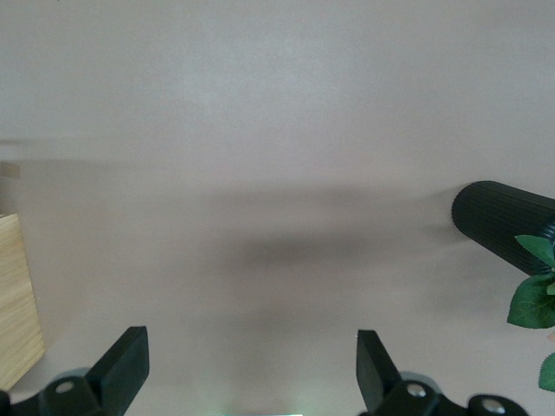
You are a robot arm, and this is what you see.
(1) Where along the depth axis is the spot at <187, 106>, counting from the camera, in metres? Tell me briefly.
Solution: The estimated depth of the spot at <187, 106> from the camera is 0.524 metres.
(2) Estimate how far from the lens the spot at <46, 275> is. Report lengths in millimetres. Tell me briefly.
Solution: The distance from the camera to the spot at <46, 275> is 591 millimetres.
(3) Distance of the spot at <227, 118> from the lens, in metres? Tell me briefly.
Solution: Seen from the camera, the spot at <227, 118> lies at a depth of 0.528 metres.
